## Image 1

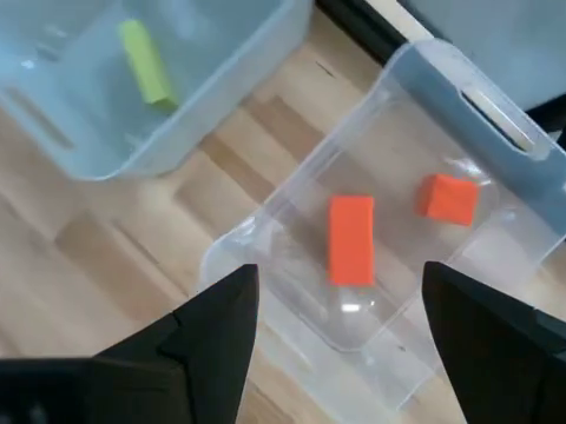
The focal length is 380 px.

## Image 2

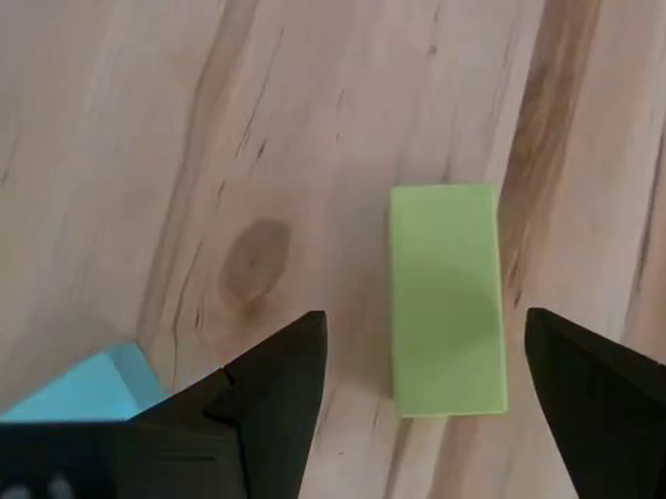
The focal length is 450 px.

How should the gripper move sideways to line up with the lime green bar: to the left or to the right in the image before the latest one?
left
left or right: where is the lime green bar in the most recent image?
right
